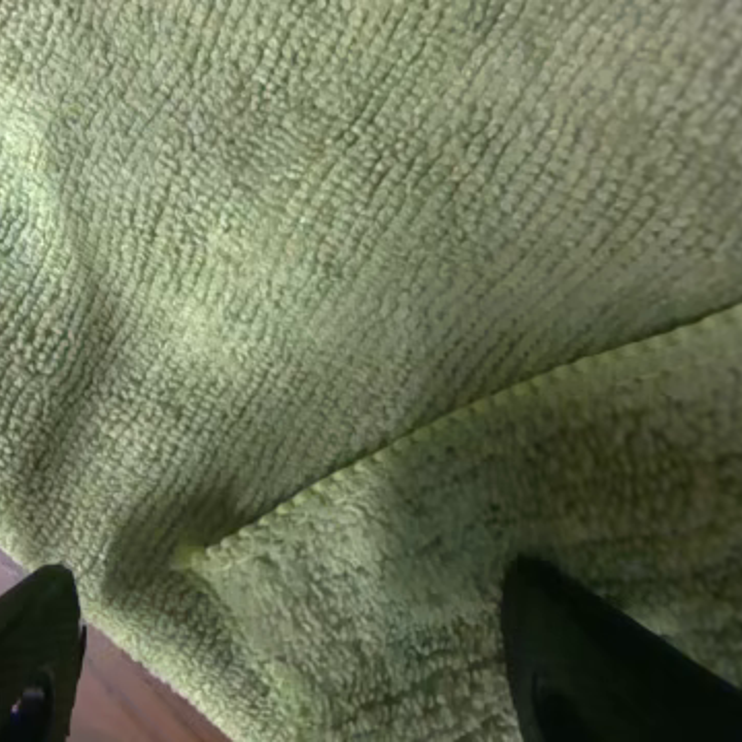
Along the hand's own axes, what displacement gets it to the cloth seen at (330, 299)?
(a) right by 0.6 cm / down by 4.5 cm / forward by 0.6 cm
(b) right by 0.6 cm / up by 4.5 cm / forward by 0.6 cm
(b)
